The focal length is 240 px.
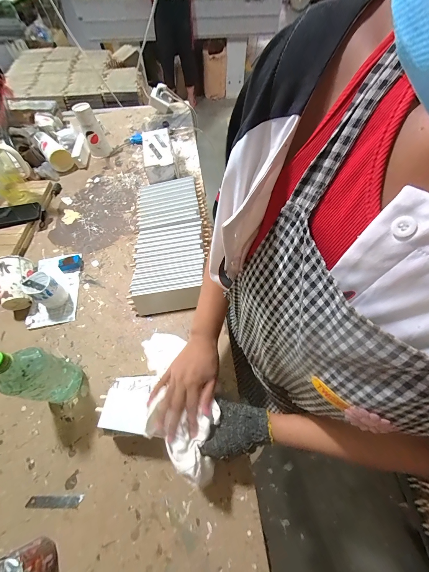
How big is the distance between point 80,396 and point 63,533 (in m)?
0.219

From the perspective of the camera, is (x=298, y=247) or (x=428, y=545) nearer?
(x=298, y=247)

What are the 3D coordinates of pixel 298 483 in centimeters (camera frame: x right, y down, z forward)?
(38.6, 91.2, 111.0)

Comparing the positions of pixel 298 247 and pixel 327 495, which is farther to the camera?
pixel 327 495

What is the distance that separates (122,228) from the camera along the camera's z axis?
0.792 m

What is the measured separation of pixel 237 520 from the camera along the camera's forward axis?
15.85 inches

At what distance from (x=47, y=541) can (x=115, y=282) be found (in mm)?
518

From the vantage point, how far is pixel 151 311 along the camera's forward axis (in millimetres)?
606

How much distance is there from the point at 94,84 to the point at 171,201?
1.961 metres

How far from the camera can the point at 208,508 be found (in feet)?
1.355

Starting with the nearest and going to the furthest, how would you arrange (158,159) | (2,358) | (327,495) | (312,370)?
(312,370) → (2,358) → (158,159) → (327,495)

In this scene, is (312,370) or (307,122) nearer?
(307,122)

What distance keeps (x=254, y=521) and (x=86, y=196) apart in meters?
1.045

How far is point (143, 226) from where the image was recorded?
27.52 inches

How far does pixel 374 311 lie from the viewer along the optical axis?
0.185m

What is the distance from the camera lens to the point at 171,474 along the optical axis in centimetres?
44.0

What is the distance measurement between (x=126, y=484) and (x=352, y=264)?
1.738ft

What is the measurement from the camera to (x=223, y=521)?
40.2cm

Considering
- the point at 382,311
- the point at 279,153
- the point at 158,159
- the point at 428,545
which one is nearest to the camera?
the point at 382,311

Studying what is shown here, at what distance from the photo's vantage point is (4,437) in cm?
49.8

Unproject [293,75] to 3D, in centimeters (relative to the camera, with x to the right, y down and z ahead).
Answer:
(6.1, -16.3, 18.6)

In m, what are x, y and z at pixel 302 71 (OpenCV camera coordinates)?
(0.067, -0.162, 0.182)

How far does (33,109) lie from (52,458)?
1.552 metres
